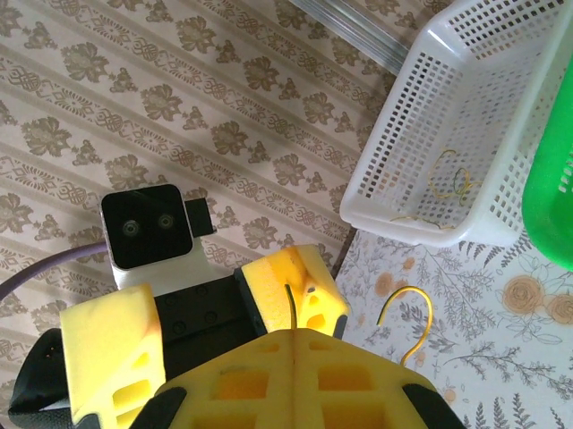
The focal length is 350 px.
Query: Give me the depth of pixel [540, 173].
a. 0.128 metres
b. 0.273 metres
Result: b. 0.273 metres
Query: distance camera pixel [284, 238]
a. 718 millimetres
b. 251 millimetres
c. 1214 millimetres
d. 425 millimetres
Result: a. 718 millimetres
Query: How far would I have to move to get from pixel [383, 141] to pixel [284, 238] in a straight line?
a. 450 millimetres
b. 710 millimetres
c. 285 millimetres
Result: c. 285 millimetres
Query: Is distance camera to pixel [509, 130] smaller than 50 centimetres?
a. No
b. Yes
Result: b. Yes
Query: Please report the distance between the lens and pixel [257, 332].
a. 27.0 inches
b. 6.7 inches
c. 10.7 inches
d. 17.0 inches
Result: b. 6.7 inches
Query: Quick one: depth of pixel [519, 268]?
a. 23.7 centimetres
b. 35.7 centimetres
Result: b. 35.7 centimetres
